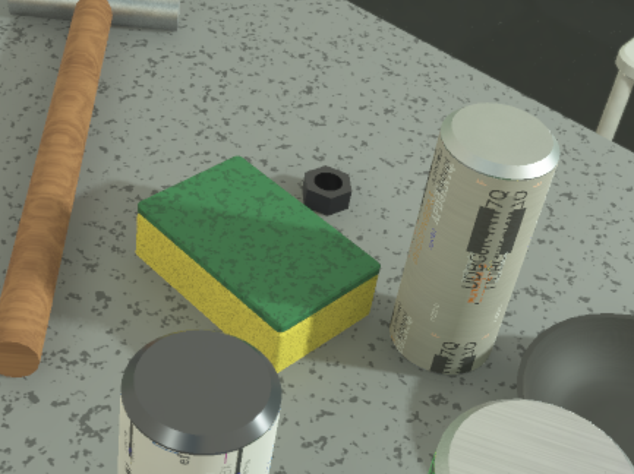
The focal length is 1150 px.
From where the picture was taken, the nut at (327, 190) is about 64.7 cm away.
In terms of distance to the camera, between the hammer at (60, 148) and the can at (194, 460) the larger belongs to the hammer.
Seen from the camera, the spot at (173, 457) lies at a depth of 36.0 cm.
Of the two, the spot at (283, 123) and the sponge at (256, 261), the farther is the spot at (283, 123).
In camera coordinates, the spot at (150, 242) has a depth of 58.8 cm.
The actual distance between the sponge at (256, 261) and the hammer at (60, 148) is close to 14.0 cm.
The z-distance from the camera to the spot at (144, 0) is 75.1 cm.
